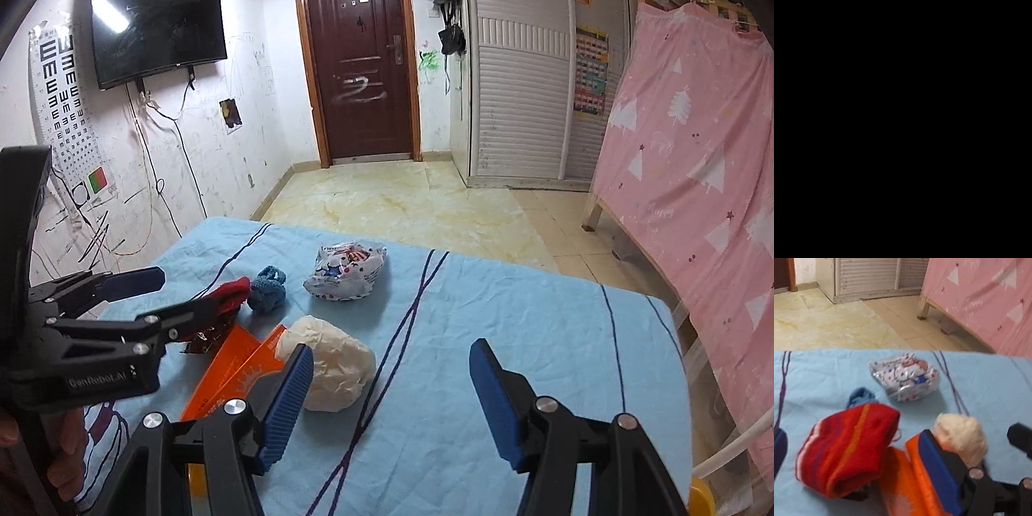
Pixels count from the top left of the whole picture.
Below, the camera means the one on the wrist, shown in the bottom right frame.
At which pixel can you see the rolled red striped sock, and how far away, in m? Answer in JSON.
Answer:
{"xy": [849, 455], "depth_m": 0.121}

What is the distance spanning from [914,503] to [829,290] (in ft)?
7.278

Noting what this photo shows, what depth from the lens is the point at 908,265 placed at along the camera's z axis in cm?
212.2

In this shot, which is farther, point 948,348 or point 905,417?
point 948,348

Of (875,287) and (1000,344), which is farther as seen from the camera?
(875,287)

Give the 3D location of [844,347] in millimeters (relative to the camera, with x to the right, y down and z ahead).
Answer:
(-426, -297, 1456)

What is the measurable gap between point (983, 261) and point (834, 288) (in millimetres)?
1435

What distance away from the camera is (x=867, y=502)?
14.4 cm

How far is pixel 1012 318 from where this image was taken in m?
1.234

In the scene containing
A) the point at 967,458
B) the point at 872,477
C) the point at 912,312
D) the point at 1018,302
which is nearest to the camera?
the point at 872,477

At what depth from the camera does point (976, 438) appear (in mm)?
160

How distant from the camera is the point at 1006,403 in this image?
0.263m

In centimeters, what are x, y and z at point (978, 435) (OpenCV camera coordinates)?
(6.5, 4.0, 16.2)

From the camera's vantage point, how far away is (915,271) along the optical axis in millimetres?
2247

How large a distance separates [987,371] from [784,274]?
2.499 metres

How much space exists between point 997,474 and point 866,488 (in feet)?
0.452

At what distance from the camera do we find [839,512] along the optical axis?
0.131m

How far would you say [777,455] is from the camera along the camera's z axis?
84 mm
